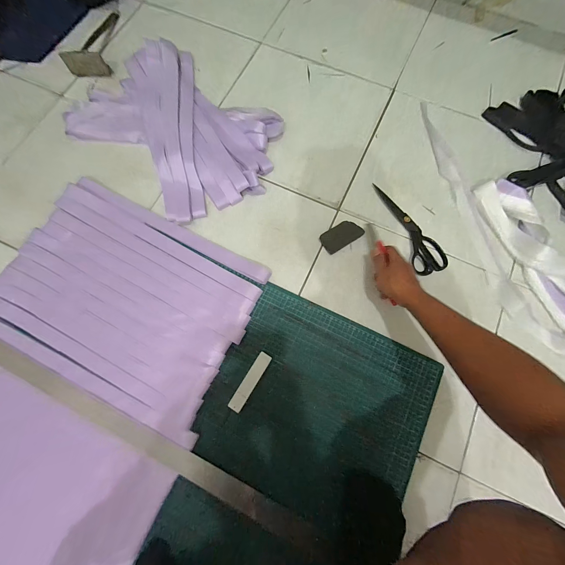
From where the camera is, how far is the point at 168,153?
58.0 cm

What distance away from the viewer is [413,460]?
0.46 meters

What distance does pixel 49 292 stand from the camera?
1.746ft

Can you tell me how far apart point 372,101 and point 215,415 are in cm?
82.1

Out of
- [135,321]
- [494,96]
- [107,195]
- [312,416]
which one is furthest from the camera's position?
[494,96]

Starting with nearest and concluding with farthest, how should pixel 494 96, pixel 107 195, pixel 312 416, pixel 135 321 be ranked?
1. pixel 312 416
2. pixel 135 321
3. pixel 107 195
4. pixel 494 96

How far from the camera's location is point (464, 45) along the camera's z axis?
68.2 centimetres

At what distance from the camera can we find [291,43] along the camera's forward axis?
708 mm

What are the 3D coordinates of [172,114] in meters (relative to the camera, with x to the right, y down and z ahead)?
(-0.260, -0.396, 0.589)

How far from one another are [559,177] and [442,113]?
0.31m

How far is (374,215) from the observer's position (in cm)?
57.9

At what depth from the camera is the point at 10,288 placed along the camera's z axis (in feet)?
1.72

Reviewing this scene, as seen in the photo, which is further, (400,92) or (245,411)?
(400,92)

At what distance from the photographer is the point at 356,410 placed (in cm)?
47.8

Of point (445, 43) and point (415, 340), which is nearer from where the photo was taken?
point (415, 340)

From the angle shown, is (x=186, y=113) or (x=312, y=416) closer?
(x=312, y=416)

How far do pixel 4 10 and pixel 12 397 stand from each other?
102.7 centimetres

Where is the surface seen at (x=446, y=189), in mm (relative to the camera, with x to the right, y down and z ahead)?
(381, -215, 578)

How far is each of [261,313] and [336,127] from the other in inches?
19.83

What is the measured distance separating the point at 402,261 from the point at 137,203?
582 millimetres

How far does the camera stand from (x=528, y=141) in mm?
604

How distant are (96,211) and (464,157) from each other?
856mm

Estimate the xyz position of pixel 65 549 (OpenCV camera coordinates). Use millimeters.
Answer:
(-351, 433, 404)
